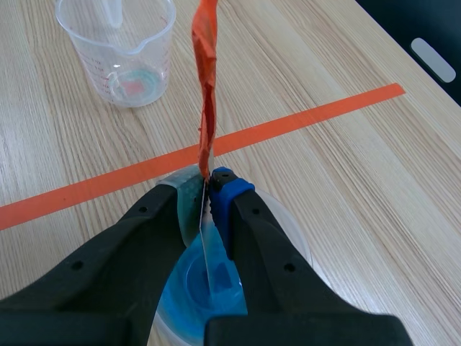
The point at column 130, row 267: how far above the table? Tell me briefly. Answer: Its height is 163 mm.
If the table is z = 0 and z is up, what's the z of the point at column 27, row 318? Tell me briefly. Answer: It's 186 mm up.
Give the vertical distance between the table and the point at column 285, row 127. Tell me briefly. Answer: It's 0 mm up.
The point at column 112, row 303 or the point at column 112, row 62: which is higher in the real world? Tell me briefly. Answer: The point at column 112, row 303 is higher.
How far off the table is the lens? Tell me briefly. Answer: It's 244 mm up.
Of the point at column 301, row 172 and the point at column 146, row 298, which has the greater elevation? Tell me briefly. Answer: It's the point at column 146, row 298.
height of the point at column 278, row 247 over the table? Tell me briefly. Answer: It's 173 mm up.
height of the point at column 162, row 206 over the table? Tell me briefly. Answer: Its height is 155 mm.
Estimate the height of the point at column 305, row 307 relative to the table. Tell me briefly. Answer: It's 185 mm up.
